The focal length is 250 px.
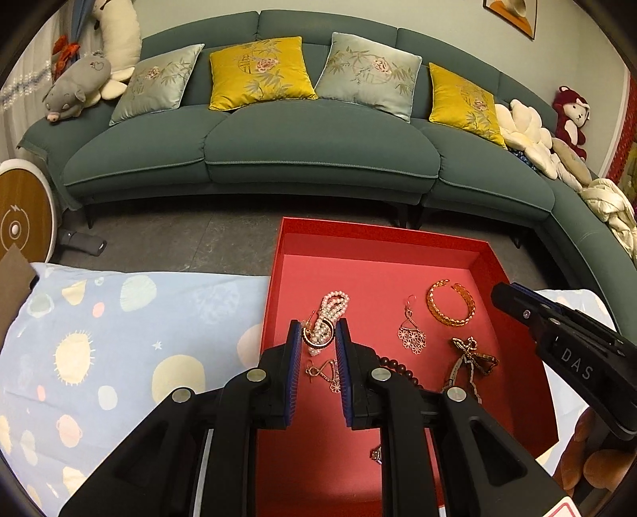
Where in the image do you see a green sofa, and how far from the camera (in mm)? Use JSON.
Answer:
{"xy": [318, 151], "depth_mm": 603}

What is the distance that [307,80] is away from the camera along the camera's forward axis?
79.6 centimetres

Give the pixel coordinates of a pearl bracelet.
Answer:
(336,302)

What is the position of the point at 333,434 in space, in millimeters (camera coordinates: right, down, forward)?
(9, 121, 148)

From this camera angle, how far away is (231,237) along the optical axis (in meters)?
0.82

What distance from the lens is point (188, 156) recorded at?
0.58 meters

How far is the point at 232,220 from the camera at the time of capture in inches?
34.84

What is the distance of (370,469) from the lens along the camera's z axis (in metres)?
0.13

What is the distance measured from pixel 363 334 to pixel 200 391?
0.14 m

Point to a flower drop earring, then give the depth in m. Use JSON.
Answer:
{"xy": [412, 336], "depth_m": 0.211}

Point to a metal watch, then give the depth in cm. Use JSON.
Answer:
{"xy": [469, 366], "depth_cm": 18.5}

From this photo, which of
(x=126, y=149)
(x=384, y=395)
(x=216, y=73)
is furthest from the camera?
(x=216, y=73)

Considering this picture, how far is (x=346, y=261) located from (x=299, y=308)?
0.08 metres

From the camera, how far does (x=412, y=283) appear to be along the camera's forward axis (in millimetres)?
253

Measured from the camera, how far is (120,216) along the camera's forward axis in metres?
0.85

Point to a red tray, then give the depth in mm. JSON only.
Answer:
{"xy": [382, 232], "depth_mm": 238}

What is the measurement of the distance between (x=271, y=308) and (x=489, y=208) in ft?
2.98

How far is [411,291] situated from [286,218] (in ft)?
0.48

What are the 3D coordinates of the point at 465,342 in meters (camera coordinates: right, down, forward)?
(0.142, 0.073, 0.203)

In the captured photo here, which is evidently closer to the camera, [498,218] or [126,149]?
[126,149]

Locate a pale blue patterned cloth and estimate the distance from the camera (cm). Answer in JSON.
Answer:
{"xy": [119, 338], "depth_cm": 16.9}

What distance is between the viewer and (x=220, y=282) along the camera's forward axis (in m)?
0.23

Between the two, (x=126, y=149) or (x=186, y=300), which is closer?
(x=186, y=300)
